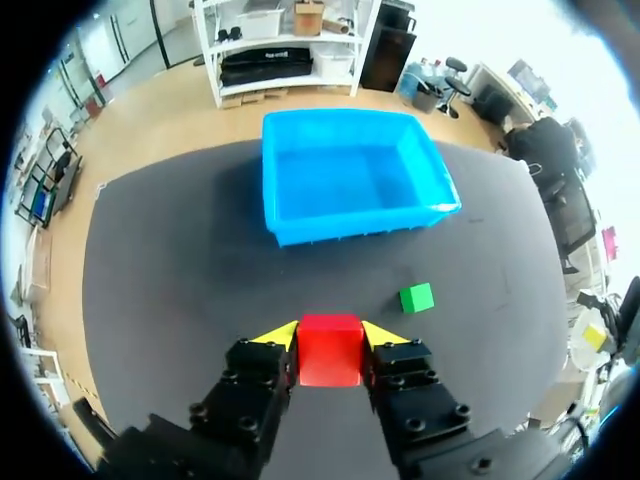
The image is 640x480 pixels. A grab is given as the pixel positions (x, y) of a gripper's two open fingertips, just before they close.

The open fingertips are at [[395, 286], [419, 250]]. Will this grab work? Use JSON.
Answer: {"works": false, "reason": "slips"}

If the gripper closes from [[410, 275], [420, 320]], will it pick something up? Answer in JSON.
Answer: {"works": true}

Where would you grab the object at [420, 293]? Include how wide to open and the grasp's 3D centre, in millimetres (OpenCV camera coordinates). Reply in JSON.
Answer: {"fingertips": [[399, 318], [422, 278]], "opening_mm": 61, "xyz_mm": [102, 67, 243]}

